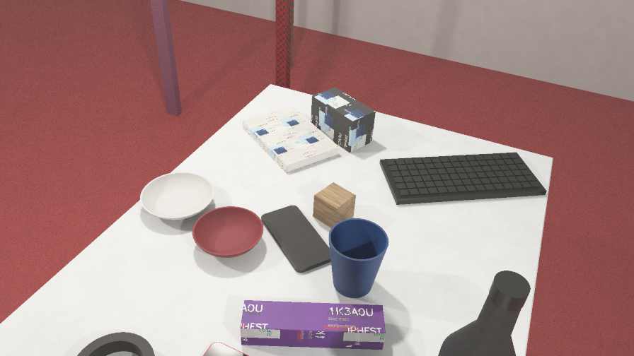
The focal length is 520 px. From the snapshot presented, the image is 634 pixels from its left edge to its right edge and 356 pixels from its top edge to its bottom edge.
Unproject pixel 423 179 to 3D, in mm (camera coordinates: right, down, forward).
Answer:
(207, 2, 1013)

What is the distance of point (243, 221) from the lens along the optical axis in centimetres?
90.0

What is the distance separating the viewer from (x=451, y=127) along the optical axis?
8.332 ft

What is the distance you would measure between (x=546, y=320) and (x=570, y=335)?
7.9cm

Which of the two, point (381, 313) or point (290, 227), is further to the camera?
point (290, 227)

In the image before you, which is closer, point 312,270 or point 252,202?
point 312,270

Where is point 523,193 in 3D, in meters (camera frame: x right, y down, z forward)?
(0.398, 0.029, 1.004)

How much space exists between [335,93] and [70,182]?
1401 millimetres

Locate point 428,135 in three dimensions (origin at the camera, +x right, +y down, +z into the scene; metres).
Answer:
(0.250, -0.096, 1.170)

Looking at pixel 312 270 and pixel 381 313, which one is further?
pixel 312 270

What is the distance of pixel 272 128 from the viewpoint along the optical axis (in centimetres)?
112.5

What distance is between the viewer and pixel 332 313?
724 mm

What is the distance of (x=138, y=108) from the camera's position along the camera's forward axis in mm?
2539

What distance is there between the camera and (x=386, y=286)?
0.82 meters

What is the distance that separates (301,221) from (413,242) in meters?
0.20

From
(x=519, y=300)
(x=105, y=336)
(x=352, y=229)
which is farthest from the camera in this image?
(x=352, y=229)

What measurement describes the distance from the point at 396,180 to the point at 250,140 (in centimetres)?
33.0

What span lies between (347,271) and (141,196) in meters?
0.40

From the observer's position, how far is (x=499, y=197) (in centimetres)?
100.1

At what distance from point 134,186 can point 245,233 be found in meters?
1.33

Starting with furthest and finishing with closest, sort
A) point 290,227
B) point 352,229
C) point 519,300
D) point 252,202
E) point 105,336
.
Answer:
point 252,202
point 290,227
point 352,229
point 105,336
point 519,300

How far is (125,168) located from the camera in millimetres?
2163

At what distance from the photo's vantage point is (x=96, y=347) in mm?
683
